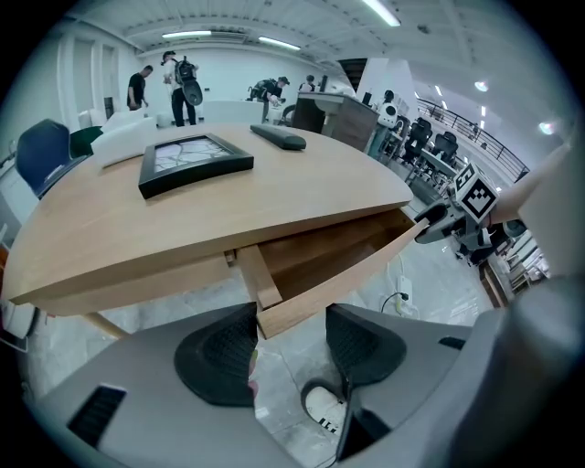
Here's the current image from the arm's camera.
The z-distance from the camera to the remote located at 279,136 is 21.5 centimetres.
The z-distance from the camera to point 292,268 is 14.9 centimetres.
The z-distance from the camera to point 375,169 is 28.9 centimetres.
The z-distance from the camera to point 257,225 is 8.9 centimetres.
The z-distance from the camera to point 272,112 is 263.0 centimetres.
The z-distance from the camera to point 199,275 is 14.8 centimetres.
